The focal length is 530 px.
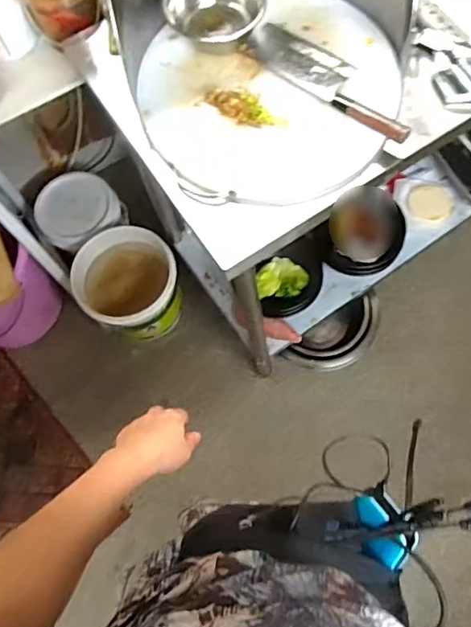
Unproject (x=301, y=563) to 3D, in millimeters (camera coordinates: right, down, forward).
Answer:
(60, 225, 469)

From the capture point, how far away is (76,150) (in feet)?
5.37

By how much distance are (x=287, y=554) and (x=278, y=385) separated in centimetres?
95.2

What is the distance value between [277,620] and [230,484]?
3.502ft

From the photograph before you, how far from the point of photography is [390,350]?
1414 mm

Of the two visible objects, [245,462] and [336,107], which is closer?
[336,107]

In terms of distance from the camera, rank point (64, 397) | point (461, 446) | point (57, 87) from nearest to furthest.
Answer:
point (57, 87)
point (461, 446)
point (64, 397)

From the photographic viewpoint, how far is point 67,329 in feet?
5.07

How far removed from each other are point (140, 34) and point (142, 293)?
0.73m

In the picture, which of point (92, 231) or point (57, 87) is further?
point (92, 231)

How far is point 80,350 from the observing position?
154.3cm

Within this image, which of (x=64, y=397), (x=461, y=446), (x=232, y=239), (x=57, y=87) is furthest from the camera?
(x=64, y=397)

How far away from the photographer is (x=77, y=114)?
5.016 ft

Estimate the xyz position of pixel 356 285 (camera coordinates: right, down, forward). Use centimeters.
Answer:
(30.6, -7.0, 132.2)

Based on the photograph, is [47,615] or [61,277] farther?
[61,277]

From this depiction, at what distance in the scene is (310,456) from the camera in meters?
1.40

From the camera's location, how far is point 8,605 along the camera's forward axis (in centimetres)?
38.0

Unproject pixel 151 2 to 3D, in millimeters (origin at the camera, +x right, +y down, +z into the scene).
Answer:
(-130, -491, 861)

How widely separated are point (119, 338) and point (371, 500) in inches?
43.97

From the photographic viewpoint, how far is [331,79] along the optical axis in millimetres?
791

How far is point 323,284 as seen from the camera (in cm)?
128.6

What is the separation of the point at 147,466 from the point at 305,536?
0.552 feet

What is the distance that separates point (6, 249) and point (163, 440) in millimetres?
867
